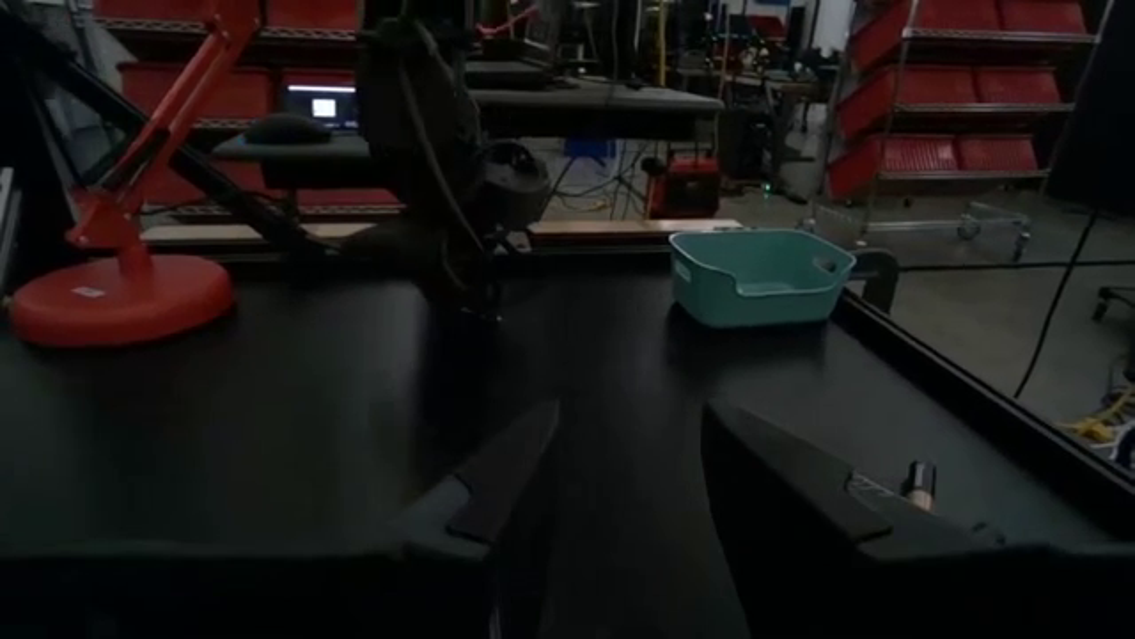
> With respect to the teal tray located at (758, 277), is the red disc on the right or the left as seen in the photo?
Left
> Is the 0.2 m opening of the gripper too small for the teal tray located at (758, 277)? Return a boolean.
False
